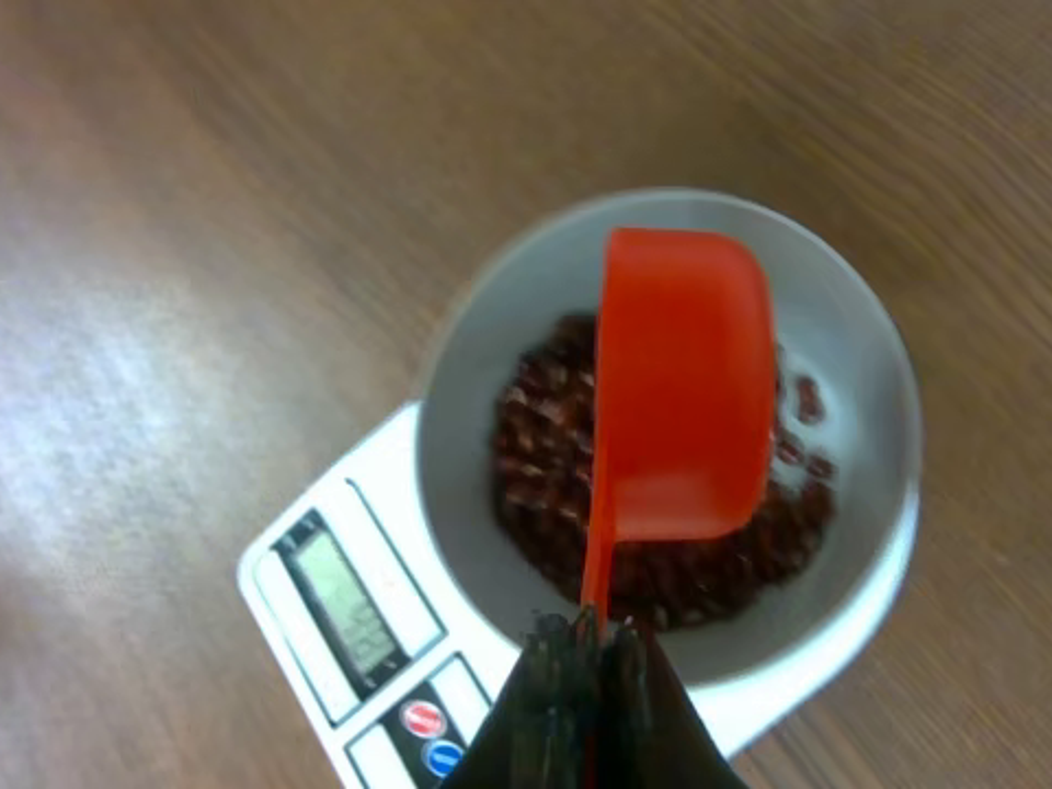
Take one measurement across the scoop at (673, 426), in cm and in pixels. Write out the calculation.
Actual size ≈ 3.0 cm
Edge pixels: (594, 421), (769, 432)
Size in pixels = √((769 - 594)² + (432 - 421)²) = 175 px
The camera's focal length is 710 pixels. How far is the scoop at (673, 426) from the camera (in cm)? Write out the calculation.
Depth = focal length × actual size / size in pixels = 710 × 3.0 / 175 = 12.2 cm
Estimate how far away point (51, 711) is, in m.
0.28
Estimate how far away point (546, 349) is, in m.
0.20
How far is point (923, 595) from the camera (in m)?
0.22
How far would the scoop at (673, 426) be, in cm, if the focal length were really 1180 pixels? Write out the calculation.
Depth = focal length × actual size / size in pixels = 1180 × 3.0 / 175 = 20.2 cm
